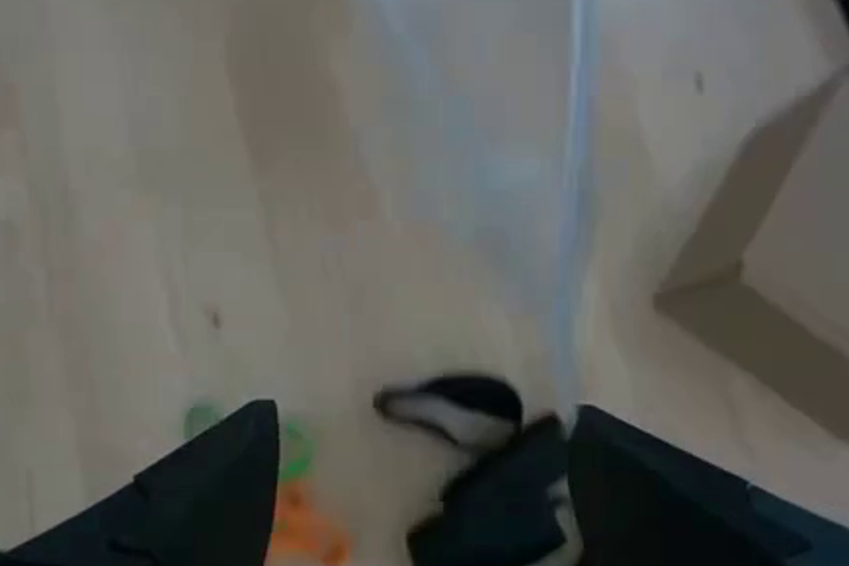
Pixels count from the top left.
If the gripper were to line up with the cardboard box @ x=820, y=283, would it shift left or right?
right
What distance along the pointing axis separates the jaws from the cardboard box, in centimetres?
~12.0 cm
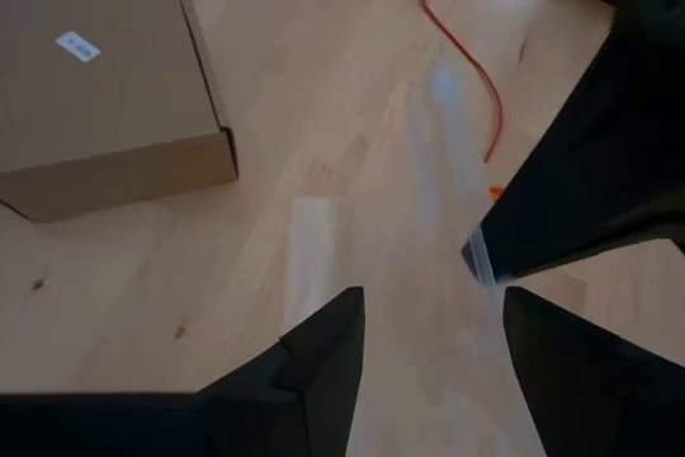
If the gripper were to line up with the cardboard box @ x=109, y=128, would it shift left or right?
left
What distance along the pointing axis separates the jaws from the cardboard box, in centimetres?
~9.1 cm
